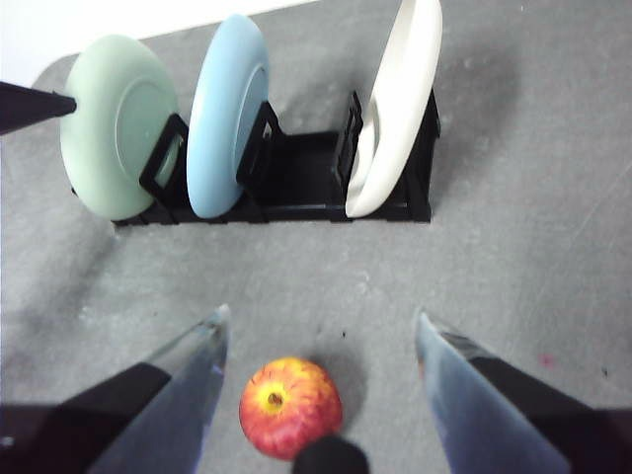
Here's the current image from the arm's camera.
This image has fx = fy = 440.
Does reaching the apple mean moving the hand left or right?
left
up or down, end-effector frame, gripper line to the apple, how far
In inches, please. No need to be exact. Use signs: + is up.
-6
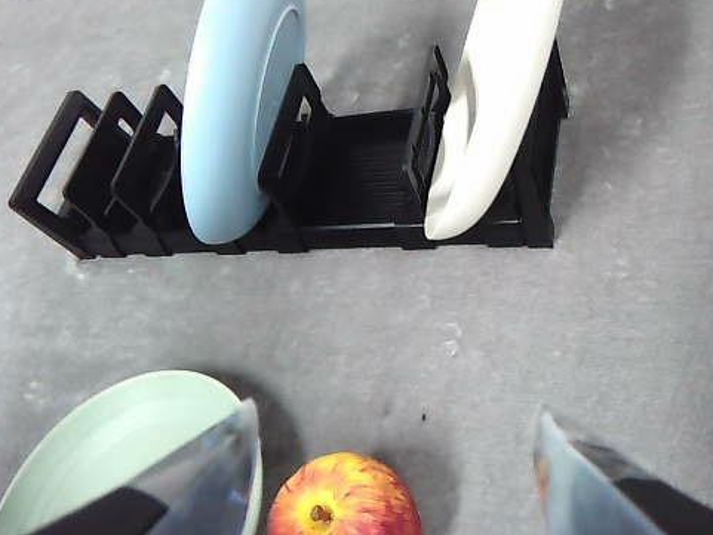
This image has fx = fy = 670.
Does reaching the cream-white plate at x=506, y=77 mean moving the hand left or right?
right
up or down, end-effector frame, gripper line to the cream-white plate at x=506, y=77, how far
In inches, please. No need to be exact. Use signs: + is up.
+2
